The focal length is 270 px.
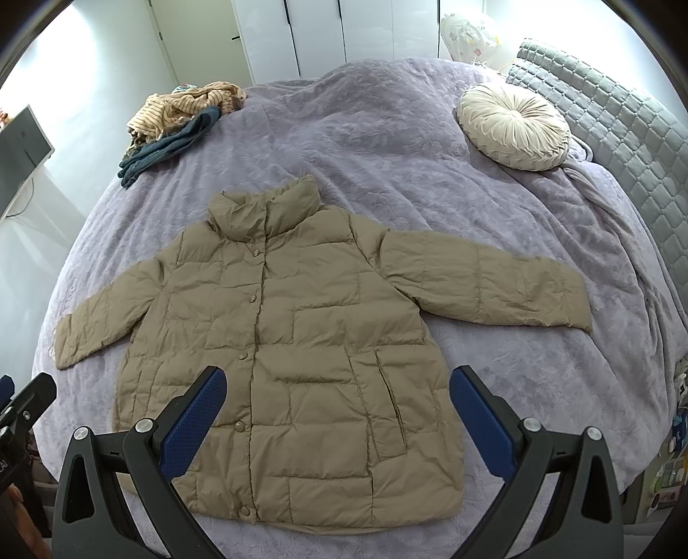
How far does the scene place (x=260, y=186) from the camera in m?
0.585

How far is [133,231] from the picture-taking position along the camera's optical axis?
0.554 metres

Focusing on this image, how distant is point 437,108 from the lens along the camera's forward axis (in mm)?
592

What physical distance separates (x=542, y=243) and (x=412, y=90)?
0.556 m

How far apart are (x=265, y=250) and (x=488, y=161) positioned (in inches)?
25.16

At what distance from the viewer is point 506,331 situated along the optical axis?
0.358 metres

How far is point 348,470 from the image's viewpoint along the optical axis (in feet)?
0.850

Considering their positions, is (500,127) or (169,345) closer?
(169,345)

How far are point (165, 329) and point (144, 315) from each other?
77 mm

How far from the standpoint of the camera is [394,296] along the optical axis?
38.5cm

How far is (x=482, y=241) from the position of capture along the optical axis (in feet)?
1.489

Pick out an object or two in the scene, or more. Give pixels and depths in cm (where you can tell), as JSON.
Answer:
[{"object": "grey quilted headboard", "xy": [615, 129]}, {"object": "round cream pleated cushion", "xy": [514, 125], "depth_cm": 47.6}]

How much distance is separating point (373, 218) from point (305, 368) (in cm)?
31.8

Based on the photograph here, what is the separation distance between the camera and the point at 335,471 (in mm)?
259

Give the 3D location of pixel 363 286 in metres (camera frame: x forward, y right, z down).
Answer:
(0.401, 0.039, -0.007)

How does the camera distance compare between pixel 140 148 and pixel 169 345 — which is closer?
pixel 169 345

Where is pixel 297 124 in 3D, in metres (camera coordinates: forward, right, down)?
(0.702, -0.129, -0.522)

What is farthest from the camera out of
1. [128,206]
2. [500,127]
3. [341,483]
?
[128,206]
